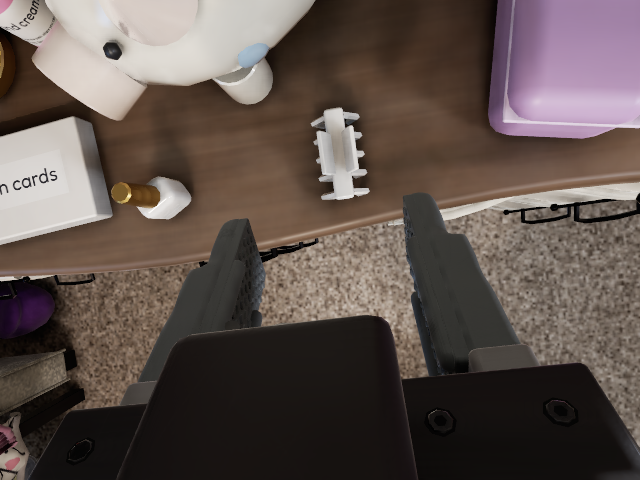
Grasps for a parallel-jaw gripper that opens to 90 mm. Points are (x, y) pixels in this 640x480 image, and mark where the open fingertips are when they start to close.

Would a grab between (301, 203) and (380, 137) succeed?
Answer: Yes

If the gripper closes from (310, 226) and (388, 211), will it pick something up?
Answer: No

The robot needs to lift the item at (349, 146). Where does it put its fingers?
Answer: [[302, 165], [381, 152]]

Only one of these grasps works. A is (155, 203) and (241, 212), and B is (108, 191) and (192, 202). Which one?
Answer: B

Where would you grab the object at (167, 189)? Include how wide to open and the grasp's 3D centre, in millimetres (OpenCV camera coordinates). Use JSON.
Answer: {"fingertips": [[132, 222], [172, 171]], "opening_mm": 41, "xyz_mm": [-104, -27, 255]}

